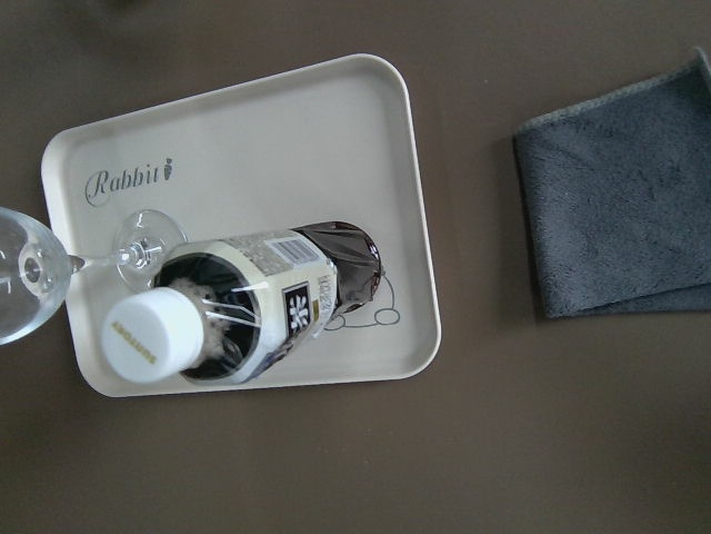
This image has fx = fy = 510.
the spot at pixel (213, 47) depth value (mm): 378
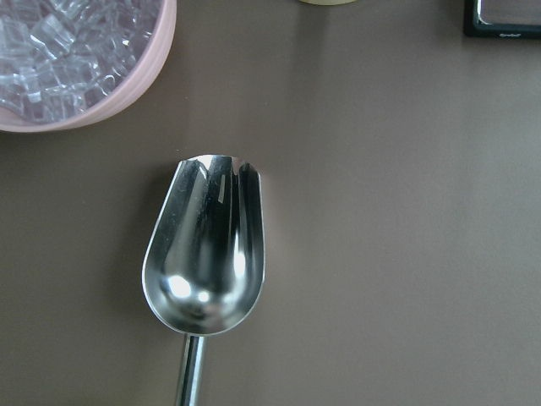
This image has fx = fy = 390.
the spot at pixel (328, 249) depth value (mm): 340
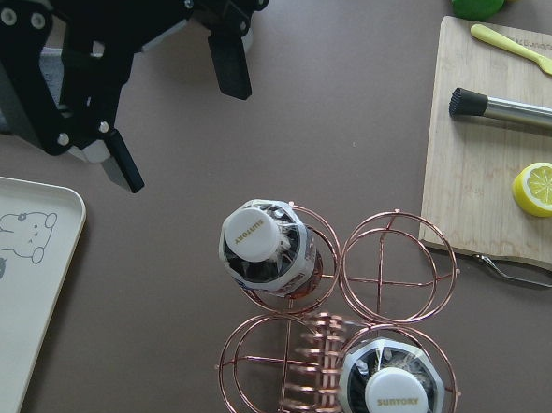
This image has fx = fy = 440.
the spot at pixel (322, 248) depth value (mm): 485
